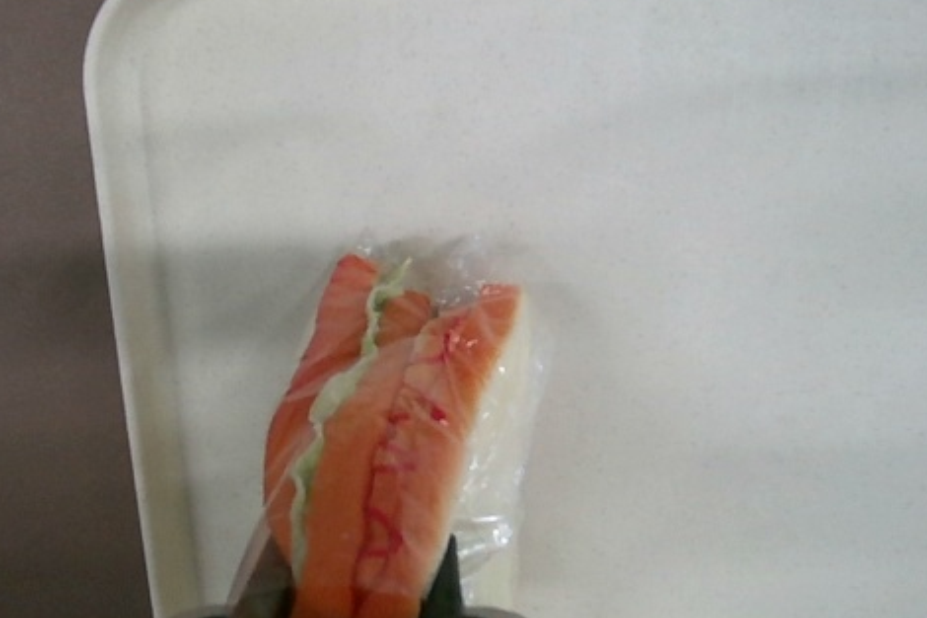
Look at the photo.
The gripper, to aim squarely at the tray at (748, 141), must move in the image up.
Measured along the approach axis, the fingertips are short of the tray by 5.9 cm.
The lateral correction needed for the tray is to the right.
